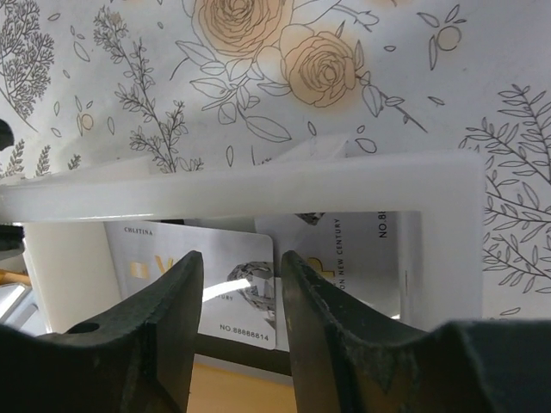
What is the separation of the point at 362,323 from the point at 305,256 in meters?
0.079

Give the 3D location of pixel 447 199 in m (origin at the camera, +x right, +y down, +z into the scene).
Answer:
(0.035, -0.001, 0.080)

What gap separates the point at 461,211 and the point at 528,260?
0.087 metres

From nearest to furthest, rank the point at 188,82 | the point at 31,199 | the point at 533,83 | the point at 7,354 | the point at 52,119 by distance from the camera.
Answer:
the point at 7,354 < the point at 31,199 < the point at 533,83 < the point at 188,82 < the point at 52,119

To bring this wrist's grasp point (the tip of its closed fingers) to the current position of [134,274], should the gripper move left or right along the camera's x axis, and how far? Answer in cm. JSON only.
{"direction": "left", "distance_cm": 6.0}

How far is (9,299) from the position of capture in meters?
0.204

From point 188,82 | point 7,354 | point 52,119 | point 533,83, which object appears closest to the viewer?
point 7,354

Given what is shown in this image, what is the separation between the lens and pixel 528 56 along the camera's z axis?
5.06 inches

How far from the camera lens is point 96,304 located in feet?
0.595

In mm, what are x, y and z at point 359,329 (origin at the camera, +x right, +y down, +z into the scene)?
(16, 23, 72)

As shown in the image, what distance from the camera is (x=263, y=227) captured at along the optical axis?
6.10 inches

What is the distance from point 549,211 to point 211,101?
0.134 m

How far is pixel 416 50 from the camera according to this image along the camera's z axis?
136 mm

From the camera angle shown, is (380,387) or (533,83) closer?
(380,387)

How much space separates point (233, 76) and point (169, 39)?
0.033 m

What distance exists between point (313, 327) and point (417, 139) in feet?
0.302

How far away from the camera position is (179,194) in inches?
3.50

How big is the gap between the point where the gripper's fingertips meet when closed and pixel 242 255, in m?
0.016

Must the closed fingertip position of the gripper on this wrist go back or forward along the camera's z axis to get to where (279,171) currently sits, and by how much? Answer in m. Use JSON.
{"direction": "back", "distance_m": 0.065}

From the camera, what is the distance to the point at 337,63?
14.3 centimetres

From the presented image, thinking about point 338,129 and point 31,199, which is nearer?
point 31,199

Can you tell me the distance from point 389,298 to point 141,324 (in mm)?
110

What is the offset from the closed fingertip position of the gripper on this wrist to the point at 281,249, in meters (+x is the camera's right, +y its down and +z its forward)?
(0.016, -0.002, 0.008)

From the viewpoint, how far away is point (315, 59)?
144mm

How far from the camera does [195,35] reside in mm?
153

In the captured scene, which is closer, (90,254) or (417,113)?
(417,113)

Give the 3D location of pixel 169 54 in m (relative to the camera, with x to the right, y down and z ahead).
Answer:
(-0.046, -0.066, 0.158)
